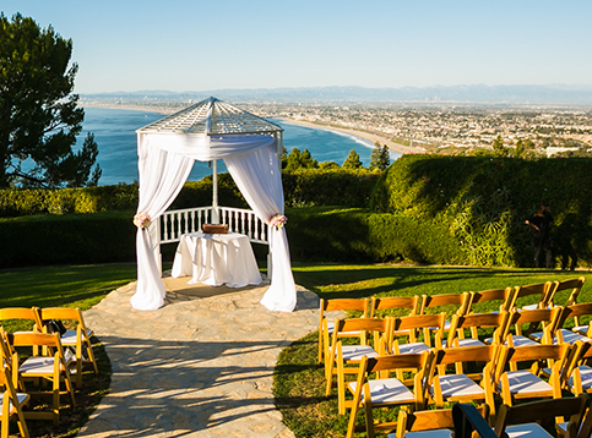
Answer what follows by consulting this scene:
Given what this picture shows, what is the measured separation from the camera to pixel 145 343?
745 cm

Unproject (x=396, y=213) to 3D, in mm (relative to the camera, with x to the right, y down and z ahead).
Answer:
(2300, -145, 14401)

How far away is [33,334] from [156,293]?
4087 millimetres

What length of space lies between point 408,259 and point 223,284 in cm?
573

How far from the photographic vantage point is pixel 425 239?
557 inches

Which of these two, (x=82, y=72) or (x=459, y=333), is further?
(x=82, y=72)

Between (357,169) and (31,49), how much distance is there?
13800 mm

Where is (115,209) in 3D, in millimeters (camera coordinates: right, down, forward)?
(-5136, -265, 16033)

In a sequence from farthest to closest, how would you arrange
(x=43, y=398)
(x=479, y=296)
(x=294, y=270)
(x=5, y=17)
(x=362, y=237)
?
(x=5, y=17)
(x=362, y=237)
(x=294, y=270)
(x=479, y=296)
(x=43, y=398)

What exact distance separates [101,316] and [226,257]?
8.23 ft

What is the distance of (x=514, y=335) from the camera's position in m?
6.66

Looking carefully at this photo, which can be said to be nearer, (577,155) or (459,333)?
(459,333)

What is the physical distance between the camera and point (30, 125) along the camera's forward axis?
75.1 ft

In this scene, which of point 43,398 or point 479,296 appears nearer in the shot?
point 43,398

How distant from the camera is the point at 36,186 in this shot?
80.3ft

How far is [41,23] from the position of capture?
22879 millimetres

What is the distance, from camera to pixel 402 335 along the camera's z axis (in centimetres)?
751

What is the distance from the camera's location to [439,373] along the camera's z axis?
543 cm

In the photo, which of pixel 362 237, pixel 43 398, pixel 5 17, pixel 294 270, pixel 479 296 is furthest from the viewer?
pixel 5 17

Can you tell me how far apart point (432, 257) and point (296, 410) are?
9251 mm

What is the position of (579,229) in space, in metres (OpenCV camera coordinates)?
(5.77, 0.20, 13.19)

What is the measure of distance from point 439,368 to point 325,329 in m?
1.77

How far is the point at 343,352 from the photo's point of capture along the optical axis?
6260 mm
